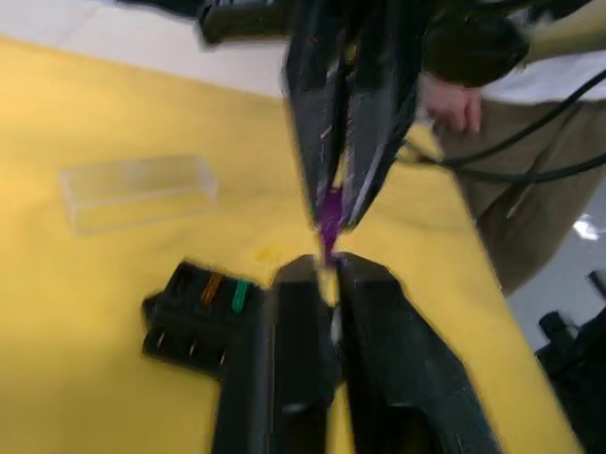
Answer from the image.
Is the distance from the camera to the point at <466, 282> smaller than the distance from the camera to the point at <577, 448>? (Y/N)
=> N
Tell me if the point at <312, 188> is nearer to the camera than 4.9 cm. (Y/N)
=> N
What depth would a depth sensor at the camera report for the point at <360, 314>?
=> 7.1 cm
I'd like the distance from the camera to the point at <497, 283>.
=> 32.9 cm
